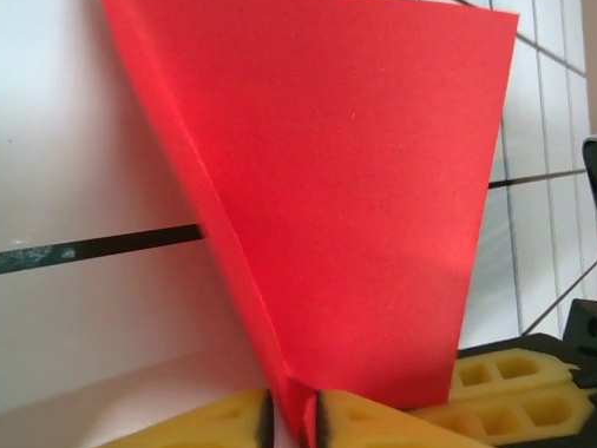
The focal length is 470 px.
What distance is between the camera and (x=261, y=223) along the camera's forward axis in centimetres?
11.3

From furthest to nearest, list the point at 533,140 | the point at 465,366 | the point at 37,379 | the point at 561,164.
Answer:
the point at 561,164
the point at 533,140
the point at 465,366
the point at 37,379

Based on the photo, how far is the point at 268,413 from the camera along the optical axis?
82mm

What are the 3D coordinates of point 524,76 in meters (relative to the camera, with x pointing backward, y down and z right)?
(-0.338, -0.105, 0.161)

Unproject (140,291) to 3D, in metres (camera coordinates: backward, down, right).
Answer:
(-0.103, 0.015, -0.035)

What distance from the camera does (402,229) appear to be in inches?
4.49

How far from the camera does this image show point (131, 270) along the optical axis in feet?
0.334

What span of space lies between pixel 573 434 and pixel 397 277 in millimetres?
51

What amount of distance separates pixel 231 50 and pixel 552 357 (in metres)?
0.119

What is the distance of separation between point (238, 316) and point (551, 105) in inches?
14.66

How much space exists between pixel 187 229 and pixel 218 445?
0.187 ft

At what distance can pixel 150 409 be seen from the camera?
10.2 cm

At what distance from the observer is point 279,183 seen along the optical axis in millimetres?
111

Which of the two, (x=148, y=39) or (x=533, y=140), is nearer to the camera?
(x=148, y=39)

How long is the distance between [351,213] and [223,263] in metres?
0.033

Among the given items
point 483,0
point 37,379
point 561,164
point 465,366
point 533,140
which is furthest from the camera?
point 561,164

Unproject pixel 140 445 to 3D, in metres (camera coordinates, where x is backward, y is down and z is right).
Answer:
(-0.067, 0.033, -0.023)

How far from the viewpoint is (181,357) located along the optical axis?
0.110 meters

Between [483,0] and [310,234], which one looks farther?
[483,0]

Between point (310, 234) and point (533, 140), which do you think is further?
point (533, 140)

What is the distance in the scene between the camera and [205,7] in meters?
0.099

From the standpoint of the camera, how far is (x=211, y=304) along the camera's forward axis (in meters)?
0.118

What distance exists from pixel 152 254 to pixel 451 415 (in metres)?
0.085
